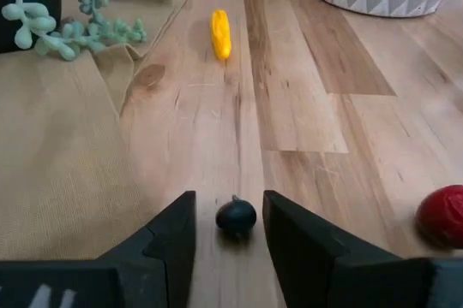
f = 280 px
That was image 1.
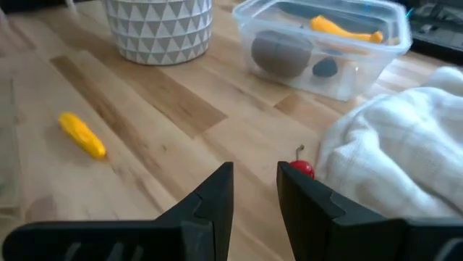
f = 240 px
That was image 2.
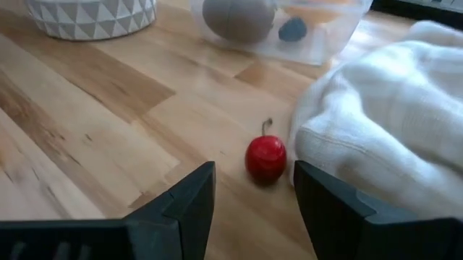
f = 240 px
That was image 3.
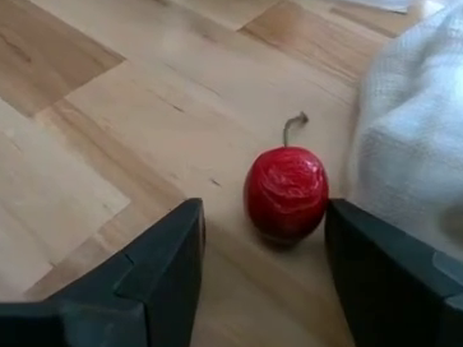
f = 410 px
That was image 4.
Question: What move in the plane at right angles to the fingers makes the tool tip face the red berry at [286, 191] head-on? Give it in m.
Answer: right 0.003 m, up 0.010 m

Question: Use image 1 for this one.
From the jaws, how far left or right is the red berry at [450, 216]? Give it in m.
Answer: right 0.074 m

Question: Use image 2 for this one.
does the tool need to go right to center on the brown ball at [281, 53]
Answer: yes

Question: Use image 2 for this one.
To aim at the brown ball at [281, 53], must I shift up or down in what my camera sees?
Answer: up

